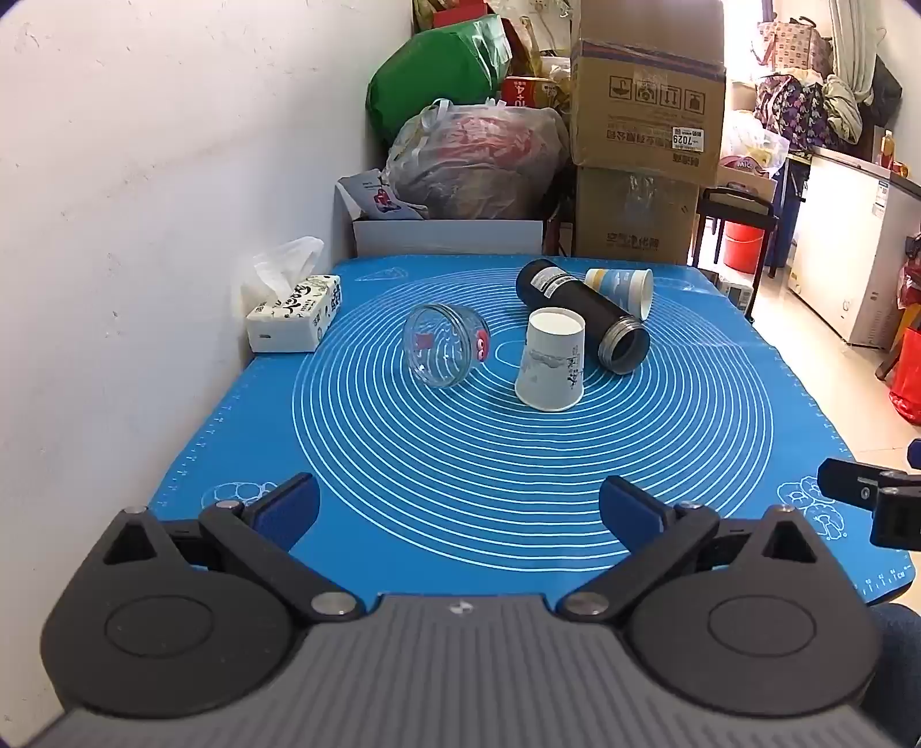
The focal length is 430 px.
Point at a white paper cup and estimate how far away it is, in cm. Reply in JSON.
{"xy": [548, 382], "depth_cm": 38.2}
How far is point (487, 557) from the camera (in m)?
0.269
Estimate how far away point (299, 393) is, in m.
0.428
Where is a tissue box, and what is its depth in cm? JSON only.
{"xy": [292, 325], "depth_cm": 47.2}
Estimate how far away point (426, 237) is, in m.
0.763
